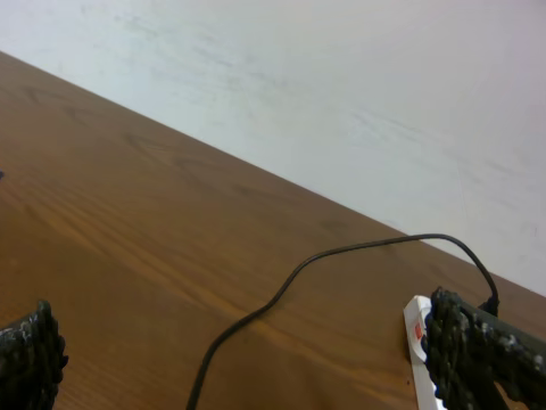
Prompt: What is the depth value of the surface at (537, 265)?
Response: 60.7 cm

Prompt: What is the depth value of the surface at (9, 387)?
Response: 7.1 cm

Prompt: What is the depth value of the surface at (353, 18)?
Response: 52.2 cm

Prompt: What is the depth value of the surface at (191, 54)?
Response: 58.7 cm

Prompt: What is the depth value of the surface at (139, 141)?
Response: 55.2 cm

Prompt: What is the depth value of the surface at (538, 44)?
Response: 49.5 cm

